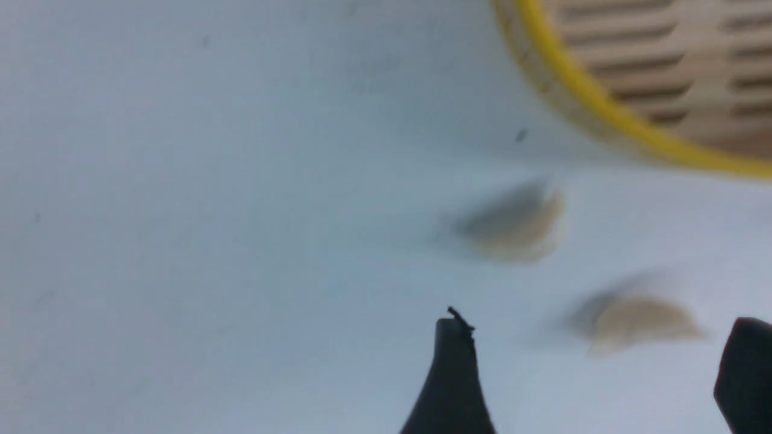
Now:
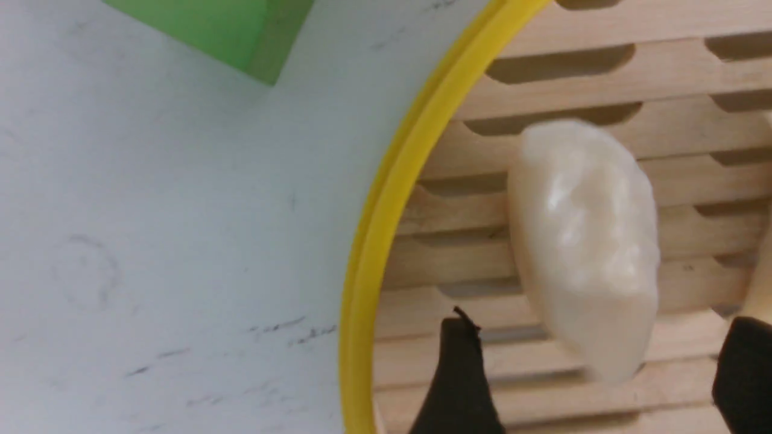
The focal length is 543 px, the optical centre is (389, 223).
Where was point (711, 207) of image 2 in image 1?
out of view
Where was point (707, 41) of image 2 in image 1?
out of view
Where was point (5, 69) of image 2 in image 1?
out of view
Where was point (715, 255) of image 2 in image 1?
out of view
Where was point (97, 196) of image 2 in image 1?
out of view
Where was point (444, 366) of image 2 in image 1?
on the gripper
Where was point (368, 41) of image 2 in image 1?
out of view
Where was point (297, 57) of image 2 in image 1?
out of view
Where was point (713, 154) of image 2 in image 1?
out of view
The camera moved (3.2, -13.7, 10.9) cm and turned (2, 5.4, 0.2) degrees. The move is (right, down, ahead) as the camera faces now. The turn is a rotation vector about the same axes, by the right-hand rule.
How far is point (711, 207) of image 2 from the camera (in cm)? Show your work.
Match in image 1: out of view, so can't triangulate
Depth ≈ 13.7 cm
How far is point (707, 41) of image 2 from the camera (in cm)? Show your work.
Match in image 1: out of view, so can't triangulate
Depth ≈ 13.0 cm
